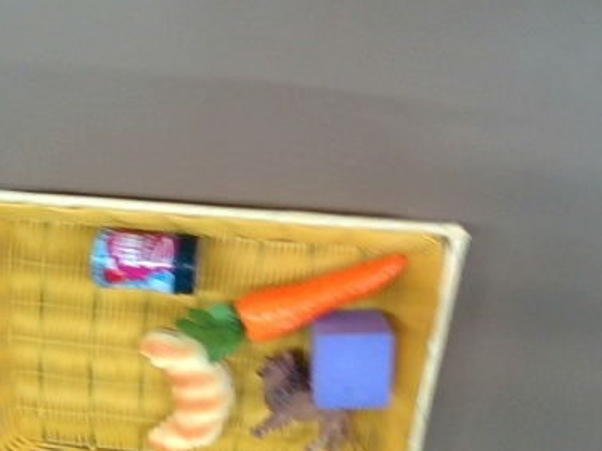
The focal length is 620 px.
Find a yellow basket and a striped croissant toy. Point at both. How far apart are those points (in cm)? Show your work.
Yellow basket: at (44, 371), depth ~ 54.9 cm
Striped croissant toy: at (201, 382), depth ~ 51.4 cm
Gap in the image plane ~ 14.5 cm
Depth gap = 54.9 - 51.4 = 3.5 cm
Distance = sqrt(gap in the image plane**2 + depth gap**2) = sqrt(14.5**2 + 3.5**2) = 14.9 cm
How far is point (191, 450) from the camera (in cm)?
57.5
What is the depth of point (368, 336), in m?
0.480
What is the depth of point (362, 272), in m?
0.501
